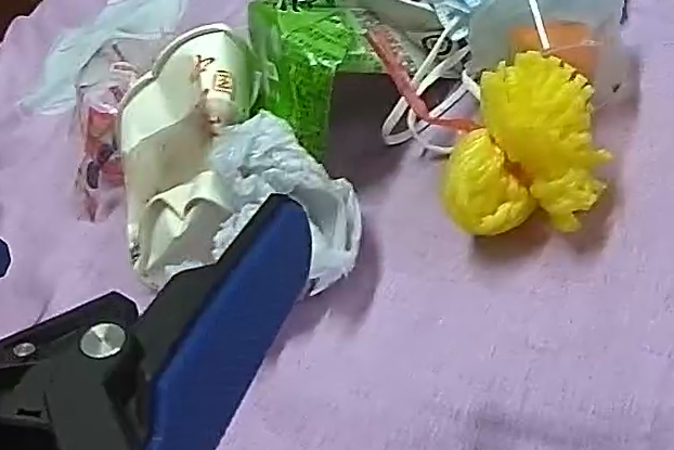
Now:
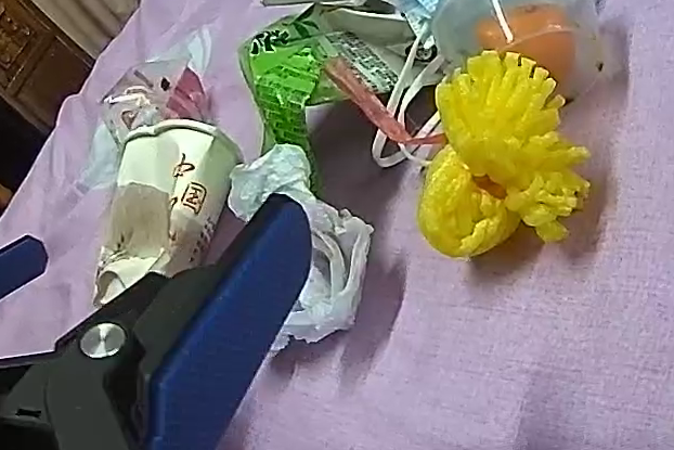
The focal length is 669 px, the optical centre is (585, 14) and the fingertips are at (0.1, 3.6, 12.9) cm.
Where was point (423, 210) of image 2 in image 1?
[451, 185]
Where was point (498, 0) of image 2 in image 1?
[538, 9]
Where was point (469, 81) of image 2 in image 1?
[517, 74]
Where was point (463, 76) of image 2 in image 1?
[510, 68]
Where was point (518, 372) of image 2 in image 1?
[524, 346]
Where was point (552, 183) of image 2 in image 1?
[579, 178]
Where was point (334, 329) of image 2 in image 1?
[322, 290]
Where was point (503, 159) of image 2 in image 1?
[543, 148]
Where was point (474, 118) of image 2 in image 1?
[522, 106]
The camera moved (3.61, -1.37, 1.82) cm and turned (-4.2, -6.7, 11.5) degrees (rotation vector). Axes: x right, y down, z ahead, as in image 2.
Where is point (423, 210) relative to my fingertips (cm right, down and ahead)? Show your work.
Match in image 1: (451, 185)
Lens distortion: small
Without the rotation = (451, 185) rotated by (4.2, 6.7, -11.5) degrees = (563, 147)
Disparity in x = 563 - 423 = 140 px
Pixels from centre = 563 - 585 = -22 px
Depth = (focal length × move right - pixels from centre × move ahead) / disparity = (669 × 3.61 - (-22) × 1.82) / 140 = (2415.09 - (-40.04)) / 140 = 2455.13 / 140 = 17.5 cm
Right of the camera ≈ -4.5 cm
Down from the camera ≈ 5.4 cm
Offset = (right, down, depth) - fingertips = (-4.5, 5.4, 17.5) - (0.1, 3.6, 12.9) = (-4.6, 1.8, 4.6) cm
Is that point where the fingertips would close? no
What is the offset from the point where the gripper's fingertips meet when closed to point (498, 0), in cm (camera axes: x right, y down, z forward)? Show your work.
Match in image 1: (538, 9)
Lens distortion: small
Without the rotation = (538, 9) rotated by (4.2, 6.7, -11.5) degrees = (611, -38)
Disparity in x = 611 - 498 = 113 px
Pixels from centre = 611 - 585 = 26 px
Depth = (focal length × move right - pixels from centre × move ahead) / disparity = (669 × 3.61 - 26 × 1.82) / 113 = (2415.09 - 47.32) / 113 = 2367.77 / 113 = 21.0 cm
Right of the camera = (x - centre x) × depth / focal length = (498 - 585) × 21.0 / 669 = -2.7 cm
Down from the camera = (y - centre y) × depth / focal length = (0 - 14) × 21.0 / 669 = -0.4 cm
Offset = (right, down, depth) - fingertips = (-2.7, -0.4, 21.0) - (0.1, 3.6, 12.9) = (-2.8, -4.0, 8.1) cm
Is that point where the fingertips would close? no
